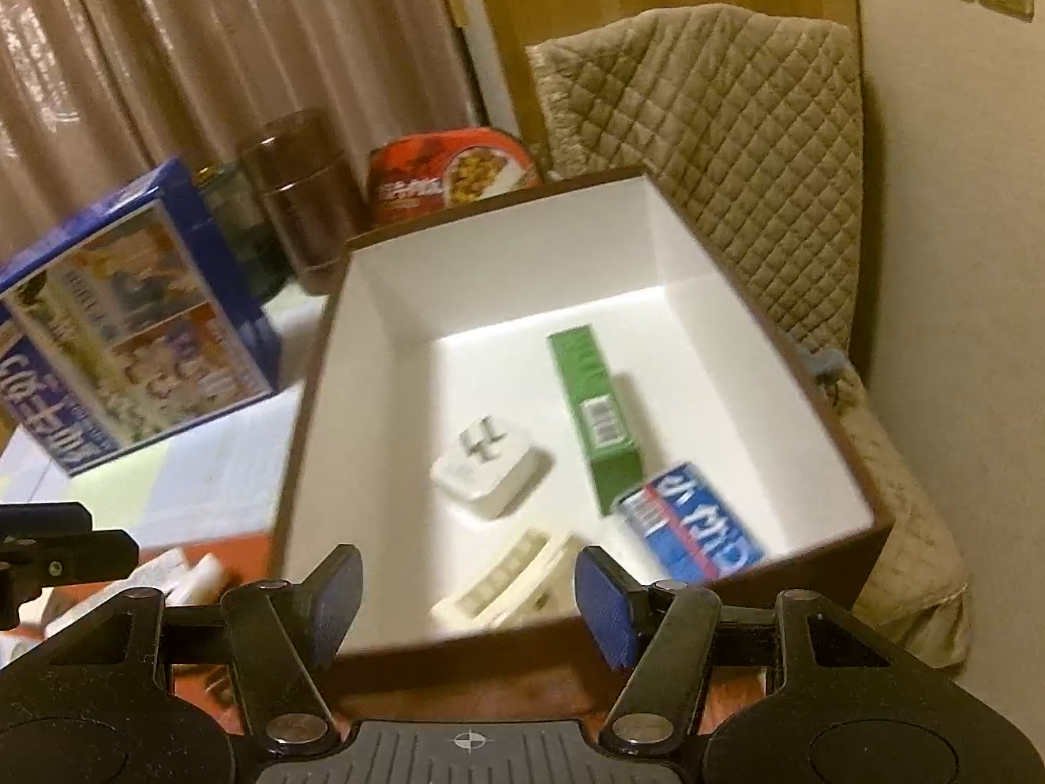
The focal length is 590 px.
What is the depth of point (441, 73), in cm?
131.0
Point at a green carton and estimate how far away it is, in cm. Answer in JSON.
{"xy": [597, 416], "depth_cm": 32.7}
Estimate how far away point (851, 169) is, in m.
0.584
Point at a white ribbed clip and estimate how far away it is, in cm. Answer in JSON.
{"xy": [511, 582], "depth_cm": 31.5}
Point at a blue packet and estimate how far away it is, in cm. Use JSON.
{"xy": [692, 523], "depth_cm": 28.7}
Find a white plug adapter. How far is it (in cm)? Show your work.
Position in the image: (491, 463)
Opposite edges: (457, 503), (524, 429)
Apparent size = √((524 - 457)² + (503 - 429)²) = 100 px
Physical size ≈ 6.3 cm
Depth = focal length · physical size / apparent size = 590 · 6.3 / 100 = 37.2 cm
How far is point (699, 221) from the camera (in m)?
0.651
